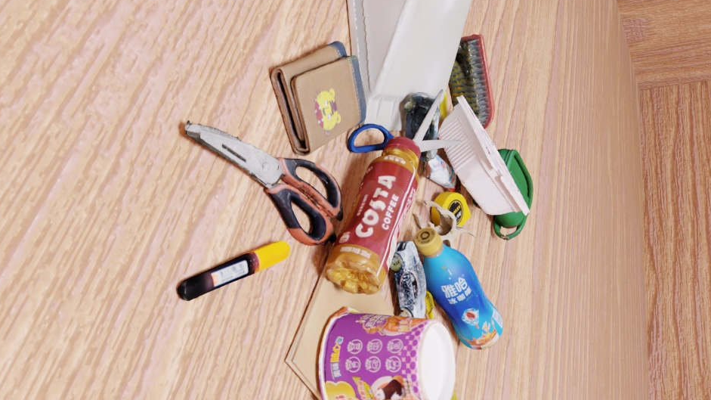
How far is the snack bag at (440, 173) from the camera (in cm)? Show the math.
Edge pixels: (425, 160), (459, 185)
Actual size parallel to the image plane ≈ 5.6 cm
Size in the image = sqrt((459 - 425)^2 + (185 - 160)^2) = 42 px
Focal length ≈ 690 px
Distance = focal length * actual size / size in the image = 690 * 5.6 / 42 = 92.0 cm
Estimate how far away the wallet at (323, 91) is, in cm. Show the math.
Edge pixels: (281, 114), (361, 80)
Actual size parallel to the image plane ≈ 8.5 cm
Size in the image = sqrt((361 - 281)^2 + (114 - 80)^2) = 87 px
Distance = focal length * actual size / size in the image = 690 * 8.5 / 87 = 67.4 cm
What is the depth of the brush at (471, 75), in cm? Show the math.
Edge pixels: (469, 35), (484, 127)
Actual size parallel to the image plane ≈ 14.1 cm
Size in the image = sqrt((484 - 469)^2 + (127 - 35)^2) = 93 px
Distance = focal length * actual size / size in the image = 690 * 14.1 / 93 = 104.6 cm
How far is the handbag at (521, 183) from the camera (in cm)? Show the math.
Edge pixels: (516, 149), (507, 240)
Actual size parallel to the image plane ≈ 14.6 cm
Size in the image = sqrt((516 - 507)^2 + (240 - 149)^2) = 91 px
Distance = focal length * actual size / size in the image = 690 * 14.6 / 91 = 110.7 cm
